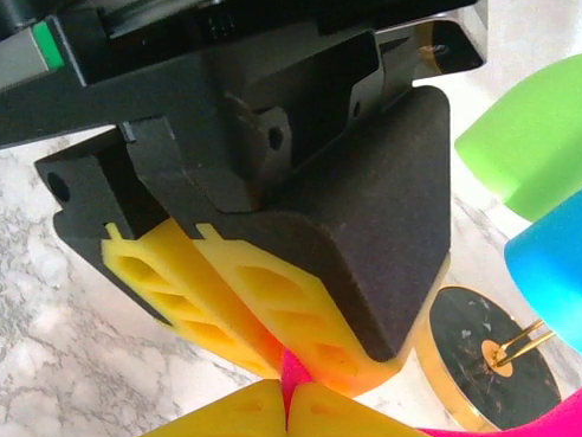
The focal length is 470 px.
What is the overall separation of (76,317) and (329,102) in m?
0.237

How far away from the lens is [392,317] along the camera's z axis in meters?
0.074

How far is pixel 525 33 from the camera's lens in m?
0.578

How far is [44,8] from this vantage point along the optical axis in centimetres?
6.3

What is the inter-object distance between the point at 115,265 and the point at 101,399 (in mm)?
179

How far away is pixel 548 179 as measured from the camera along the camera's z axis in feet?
0.941

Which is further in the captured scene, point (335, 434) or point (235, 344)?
point (235, 344)

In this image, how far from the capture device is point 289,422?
0.074m

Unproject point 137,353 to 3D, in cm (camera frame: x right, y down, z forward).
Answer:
(-8.8, 7.8, 26.5)

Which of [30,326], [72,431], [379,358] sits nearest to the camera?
[379,358]

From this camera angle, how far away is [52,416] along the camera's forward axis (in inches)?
8.70

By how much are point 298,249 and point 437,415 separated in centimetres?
34.7

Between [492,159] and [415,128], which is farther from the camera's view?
[492,159]

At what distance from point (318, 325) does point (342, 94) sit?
3.8 cm

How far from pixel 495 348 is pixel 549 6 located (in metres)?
0.412

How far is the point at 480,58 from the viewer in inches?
5.31

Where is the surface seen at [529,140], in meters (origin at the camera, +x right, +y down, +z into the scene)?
(0.145, -0.047, 0.286)

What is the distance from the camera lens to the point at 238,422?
7.4 cm

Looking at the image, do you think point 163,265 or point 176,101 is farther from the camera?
point 163,265

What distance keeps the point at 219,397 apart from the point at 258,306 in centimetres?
21.9

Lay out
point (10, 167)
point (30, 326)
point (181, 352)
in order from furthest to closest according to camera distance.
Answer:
point (10, 167) > point (181, 352) > point (30, 326)

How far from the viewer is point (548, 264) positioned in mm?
235

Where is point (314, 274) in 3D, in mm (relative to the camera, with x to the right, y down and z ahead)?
(3, 8, 64)
